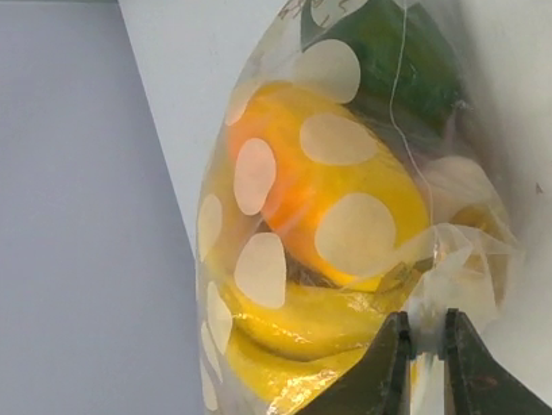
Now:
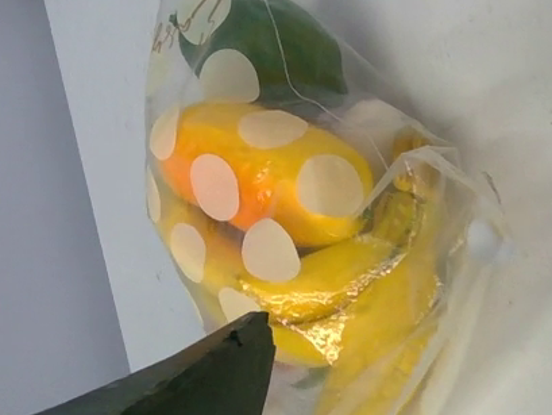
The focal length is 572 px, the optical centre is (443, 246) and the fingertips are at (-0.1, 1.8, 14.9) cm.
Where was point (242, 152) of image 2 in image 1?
[294, 152]
